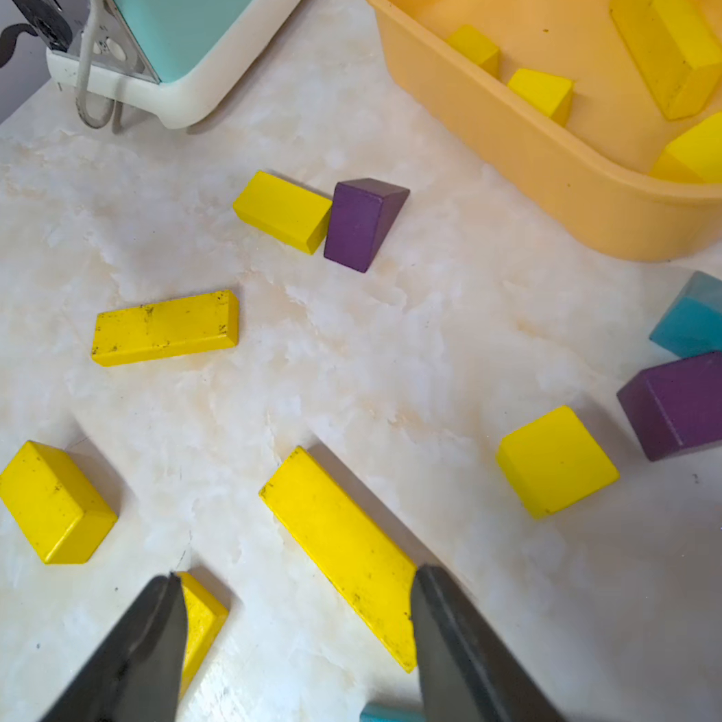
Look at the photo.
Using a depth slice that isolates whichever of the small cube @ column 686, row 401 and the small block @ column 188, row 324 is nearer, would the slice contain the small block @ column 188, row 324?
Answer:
no
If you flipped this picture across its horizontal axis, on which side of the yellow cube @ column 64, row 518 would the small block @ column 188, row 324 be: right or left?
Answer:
right
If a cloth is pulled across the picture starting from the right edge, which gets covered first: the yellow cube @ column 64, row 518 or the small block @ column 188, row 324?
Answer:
the small block
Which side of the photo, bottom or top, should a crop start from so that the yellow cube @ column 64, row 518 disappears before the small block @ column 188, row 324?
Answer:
bottom
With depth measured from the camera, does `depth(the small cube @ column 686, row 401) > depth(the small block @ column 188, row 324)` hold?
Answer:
no
